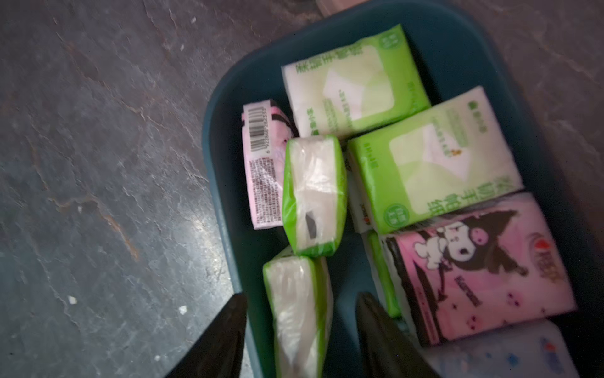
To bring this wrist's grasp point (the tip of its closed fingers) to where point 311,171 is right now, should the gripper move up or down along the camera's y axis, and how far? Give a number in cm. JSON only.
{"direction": "up", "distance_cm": 5.7}

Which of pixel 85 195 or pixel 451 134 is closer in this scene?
pixel 451 134

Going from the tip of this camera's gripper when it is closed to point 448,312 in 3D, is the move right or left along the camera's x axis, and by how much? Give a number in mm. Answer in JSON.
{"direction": "right", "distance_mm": 72}

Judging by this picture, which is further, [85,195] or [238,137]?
[85,195]

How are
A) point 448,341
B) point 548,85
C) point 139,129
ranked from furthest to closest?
point 139,129, point 548,85, point 448,341

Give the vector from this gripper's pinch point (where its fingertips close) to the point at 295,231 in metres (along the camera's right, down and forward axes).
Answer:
(-0.002, -0.030, 0.007)

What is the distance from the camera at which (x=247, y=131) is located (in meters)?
0.132

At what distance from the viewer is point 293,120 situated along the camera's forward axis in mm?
142

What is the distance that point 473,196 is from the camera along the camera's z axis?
0.349 ft

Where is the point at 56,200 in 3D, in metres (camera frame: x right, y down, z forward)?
(-0.247, 0.015, 0.216)

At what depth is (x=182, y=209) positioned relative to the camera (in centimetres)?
19.4

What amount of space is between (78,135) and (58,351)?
0.194m

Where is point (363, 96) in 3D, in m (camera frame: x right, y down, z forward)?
(0.037, -0.046, 0.119)

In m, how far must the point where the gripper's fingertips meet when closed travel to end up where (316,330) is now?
0.012

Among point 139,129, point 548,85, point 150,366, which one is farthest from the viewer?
point 139,129

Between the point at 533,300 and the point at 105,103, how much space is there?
35.9 cm

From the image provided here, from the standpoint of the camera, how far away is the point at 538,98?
16.0 centimetres

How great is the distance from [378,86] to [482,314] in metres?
0.118

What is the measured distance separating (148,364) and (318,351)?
181 mm

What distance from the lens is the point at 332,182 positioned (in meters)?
0.100

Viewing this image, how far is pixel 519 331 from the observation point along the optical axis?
0.326 ft

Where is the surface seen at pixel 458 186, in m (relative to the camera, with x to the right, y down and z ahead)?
(0.081, 0.001, 0.107)

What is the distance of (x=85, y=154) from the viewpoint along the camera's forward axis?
217 millimetres

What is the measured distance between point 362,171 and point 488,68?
3.16 inches

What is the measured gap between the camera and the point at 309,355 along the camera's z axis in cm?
9.2

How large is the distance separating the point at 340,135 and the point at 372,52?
0.048 metres

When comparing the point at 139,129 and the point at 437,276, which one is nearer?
the point at 437,276
